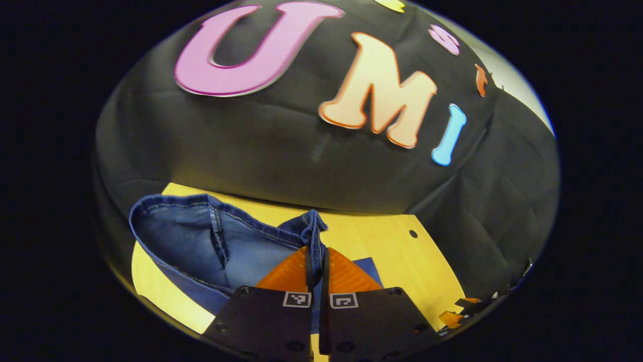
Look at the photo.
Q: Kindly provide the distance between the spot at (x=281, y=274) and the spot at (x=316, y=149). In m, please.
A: roughly 0.307 m
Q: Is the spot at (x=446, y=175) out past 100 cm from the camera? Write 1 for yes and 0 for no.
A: 0
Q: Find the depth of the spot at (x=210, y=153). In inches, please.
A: Close to 12.2 in.
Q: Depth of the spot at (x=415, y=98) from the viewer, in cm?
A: 30.1 cm.
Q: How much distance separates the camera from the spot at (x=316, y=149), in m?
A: 0.352 m from the camera.
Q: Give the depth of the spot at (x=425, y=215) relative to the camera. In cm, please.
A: Maybe 70.7 cm.
